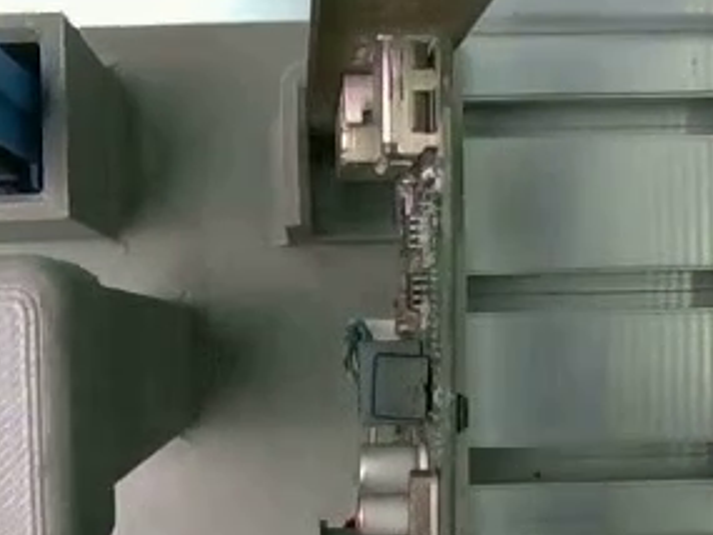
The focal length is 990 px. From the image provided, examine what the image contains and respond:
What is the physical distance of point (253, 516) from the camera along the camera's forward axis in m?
0.218

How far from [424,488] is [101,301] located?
57 mm

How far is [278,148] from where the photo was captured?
0.608ft

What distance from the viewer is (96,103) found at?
0.656ft

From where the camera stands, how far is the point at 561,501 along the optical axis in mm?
225

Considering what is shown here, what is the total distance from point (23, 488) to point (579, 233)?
17.0 cm

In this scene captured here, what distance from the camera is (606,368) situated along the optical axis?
0.226 meters

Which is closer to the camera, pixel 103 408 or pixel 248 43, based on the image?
pixel 103 408

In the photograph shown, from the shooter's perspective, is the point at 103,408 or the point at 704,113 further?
the point at 704,113

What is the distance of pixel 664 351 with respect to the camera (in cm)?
22.6

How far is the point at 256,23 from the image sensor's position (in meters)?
0.225

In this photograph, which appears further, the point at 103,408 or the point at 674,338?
the point at 674,338

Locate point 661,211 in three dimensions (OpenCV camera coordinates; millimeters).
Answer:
(69, -12, 228)

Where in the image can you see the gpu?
[429, 373]

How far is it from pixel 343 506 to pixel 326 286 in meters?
0.050

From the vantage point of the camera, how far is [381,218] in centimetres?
21.7

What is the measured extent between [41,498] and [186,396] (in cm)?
12.5

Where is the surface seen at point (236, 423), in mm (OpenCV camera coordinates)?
(-27, 35, 219)
